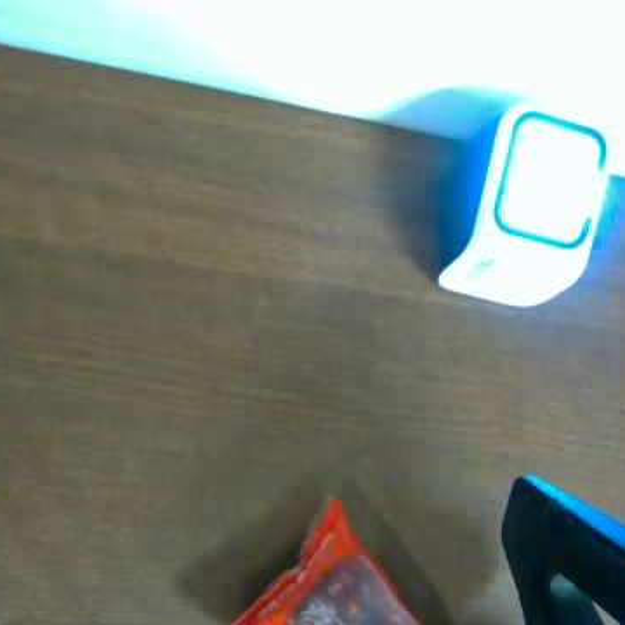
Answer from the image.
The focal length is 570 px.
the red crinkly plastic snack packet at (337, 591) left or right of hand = right
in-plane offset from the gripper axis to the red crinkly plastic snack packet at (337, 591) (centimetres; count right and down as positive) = 6.1, 21.9
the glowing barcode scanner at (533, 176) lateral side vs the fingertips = right
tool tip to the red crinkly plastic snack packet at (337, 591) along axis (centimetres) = 15.4
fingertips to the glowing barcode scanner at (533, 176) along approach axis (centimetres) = 31.6
